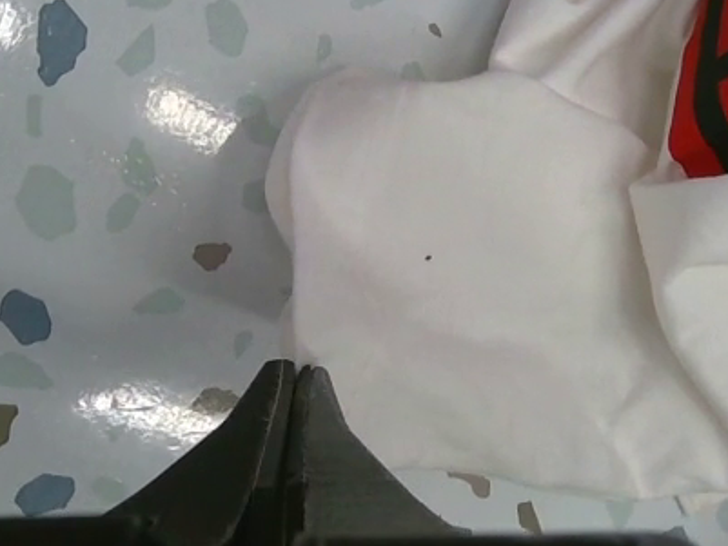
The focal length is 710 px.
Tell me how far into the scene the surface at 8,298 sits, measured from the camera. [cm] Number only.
18.4
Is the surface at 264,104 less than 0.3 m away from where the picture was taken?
Yep
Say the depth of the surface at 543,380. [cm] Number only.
21.6
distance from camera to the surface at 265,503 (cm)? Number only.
7.9
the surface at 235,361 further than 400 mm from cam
Nope
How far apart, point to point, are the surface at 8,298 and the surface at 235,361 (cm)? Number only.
6.6
